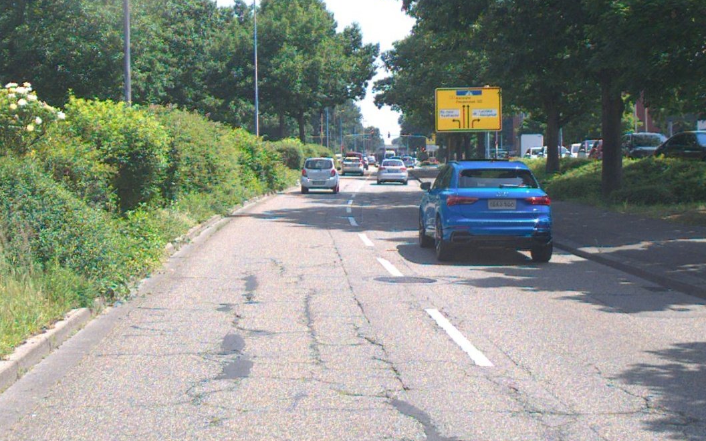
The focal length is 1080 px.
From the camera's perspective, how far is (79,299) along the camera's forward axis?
10.3 m

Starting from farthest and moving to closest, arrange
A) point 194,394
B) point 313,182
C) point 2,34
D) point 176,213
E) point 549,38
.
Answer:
point 2,34 → point 313,182 → point 549,38 → point 176,213 → point 194,394

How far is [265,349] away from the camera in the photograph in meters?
8.80

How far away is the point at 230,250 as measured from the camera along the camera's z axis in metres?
18.4

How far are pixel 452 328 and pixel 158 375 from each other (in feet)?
11.1

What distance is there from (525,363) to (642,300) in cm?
443

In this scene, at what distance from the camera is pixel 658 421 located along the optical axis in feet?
21.6

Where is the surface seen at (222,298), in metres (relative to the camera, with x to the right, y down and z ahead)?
(-1.46, 0.83, 12.13)

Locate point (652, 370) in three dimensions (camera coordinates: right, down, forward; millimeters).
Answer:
(2231, 1062, 8210)

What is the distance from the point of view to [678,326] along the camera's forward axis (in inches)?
415

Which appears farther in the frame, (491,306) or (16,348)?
(491,306)

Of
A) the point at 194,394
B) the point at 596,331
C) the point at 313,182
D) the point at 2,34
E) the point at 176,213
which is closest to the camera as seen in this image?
the point at 194,394

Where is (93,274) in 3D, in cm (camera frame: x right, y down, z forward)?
(-266, 53, 1103)

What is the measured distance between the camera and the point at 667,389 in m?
7.56

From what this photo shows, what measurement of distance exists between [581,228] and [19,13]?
1583 inches

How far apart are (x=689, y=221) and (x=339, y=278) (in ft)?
35.5

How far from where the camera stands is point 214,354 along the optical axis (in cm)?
864

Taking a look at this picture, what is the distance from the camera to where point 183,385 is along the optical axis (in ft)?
24.3

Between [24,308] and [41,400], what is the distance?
1.88 m

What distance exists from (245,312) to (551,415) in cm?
482

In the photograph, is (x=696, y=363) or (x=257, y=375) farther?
(x=696, y=363)

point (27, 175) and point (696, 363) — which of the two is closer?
point (696, 363)

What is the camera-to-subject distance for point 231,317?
10.6m
